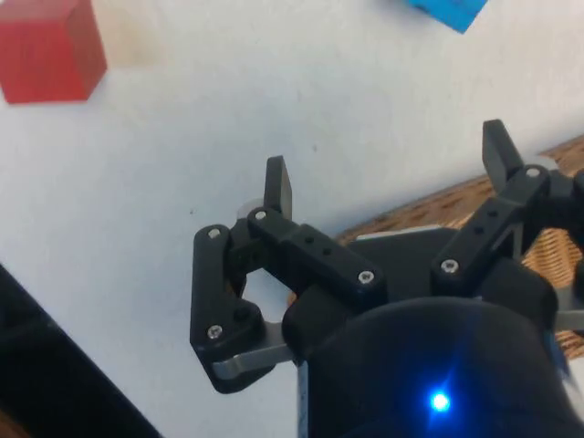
Query: Say how far the red block at (46, 50) is from point (328, 151). Use centimeters. Use a full sentence.
Result: Going straight from the red block at (46, 50) to point (328, 151) covers 19.4 cm.
Query: Find the distance between the red block at (46, 50) and the camera. Use centimeters. Use a full sentence.
Result: The image puts the red block at (46, 50) at a depth of 31.1 cm.
Query: How far does the basket at (438, 205) lie from the point of view of this shot (centimeters)? Use a full sentence.
Result: The basket at (438, 205) sits 40.8 cm from the camera.
Query: From where this photo was taken, how far away is point (204, 394) (centimeters)? Use a full sentence.
Result: Point (204, 394) sits 59.4 cm from the camera.
Query: In this picture, how far from the camera is point (57, 100) (centimeters)? Use a full sentence.
Result: The distance between the camera and point (57, 100) comes out to 33.0 cm.
